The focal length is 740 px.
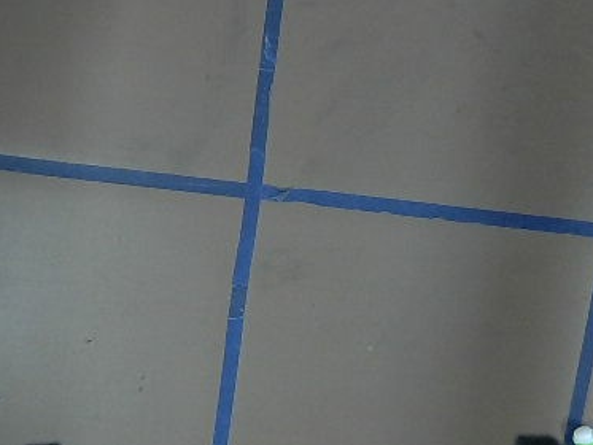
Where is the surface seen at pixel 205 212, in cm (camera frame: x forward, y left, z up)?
(47.0, 5.8, 0.7)

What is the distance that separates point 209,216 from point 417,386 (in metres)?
0.182

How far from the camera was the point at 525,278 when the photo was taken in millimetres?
507

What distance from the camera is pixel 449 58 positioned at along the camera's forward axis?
0.473 metres

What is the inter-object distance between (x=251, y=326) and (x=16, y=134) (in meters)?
0.195

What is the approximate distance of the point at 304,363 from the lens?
49.7 centimetres

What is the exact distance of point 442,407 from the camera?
0.516 meters

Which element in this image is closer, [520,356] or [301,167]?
[301,167]

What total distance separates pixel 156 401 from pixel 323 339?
11.8 centimetres

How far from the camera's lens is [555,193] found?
49.9cm

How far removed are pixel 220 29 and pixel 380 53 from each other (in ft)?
0.335

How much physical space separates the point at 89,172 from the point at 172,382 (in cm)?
14.9

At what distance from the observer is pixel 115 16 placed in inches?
17.38

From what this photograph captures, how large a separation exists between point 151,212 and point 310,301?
4.69 inches

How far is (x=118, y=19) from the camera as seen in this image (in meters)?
0.442

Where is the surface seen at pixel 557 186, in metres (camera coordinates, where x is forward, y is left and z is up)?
(0.498, -0.169, 0.024)

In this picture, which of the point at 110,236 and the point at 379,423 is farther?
the point at 379,423

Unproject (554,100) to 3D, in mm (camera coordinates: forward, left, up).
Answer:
(487, -164, 78)

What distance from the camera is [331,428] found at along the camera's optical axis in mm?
508

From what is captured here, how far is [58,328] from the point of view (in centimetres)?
47.0

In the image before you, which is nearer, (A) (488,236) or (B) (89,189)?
(B) (89,189)
